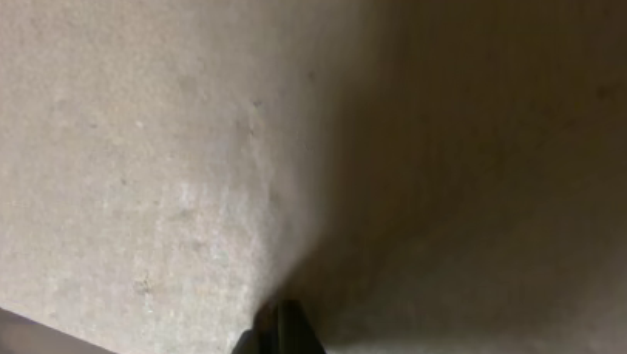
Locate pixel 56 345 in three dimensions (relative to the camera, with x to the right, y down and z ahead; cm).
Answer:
(-13.7, 9.0, 25.5)

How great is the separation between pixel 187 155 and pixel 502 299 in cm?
5.5

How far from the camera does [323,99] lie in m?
0.077

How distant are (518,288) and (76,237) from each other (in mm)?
76

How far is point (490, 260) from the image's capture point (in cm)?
7.8

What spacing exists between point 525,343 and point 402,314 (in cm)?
1.9

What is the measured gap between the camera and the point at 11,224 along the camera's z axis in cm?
9.2

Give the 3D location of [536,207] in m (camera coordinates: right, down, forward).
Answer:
(0.032, 0.004, 0.075)

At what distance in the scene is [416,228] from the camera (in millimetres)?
79

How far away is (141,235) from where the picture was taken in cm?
8.8

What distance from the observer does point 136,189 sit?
0.086 meters

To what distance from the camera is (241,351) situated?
7.8 cm

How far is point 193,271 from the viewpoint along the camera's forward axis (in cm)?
8.8

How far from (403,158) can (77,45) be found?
56 millimetres

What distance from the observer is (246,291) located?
86 mm

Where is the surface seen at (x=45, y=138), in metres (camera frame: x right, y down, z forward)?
(-0.048, -0.007, 0.087)
